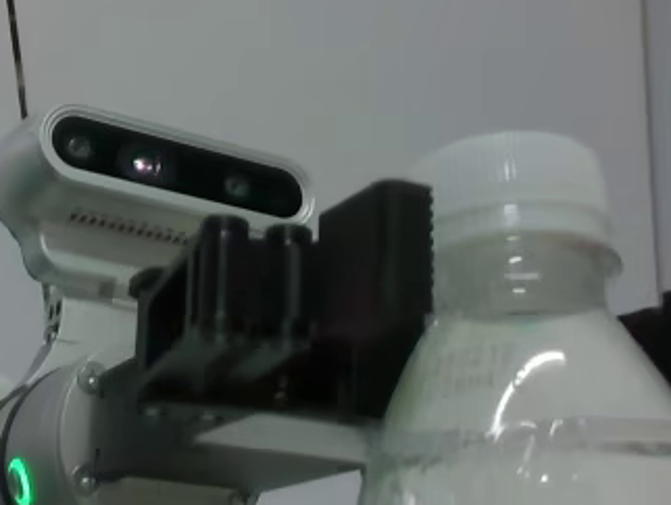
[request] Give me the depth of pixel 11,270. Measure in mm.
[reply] 744 mm
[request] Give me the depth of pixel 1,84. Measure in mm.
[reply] 732 mm
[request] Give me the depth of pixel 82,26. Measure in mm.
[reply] 743 mm
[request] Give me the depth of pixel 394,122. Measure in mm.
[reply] 798 mm
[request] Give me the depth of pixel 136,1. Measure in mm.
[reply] 750 mm
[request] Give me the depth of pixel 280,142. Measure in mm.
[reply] 778 mm
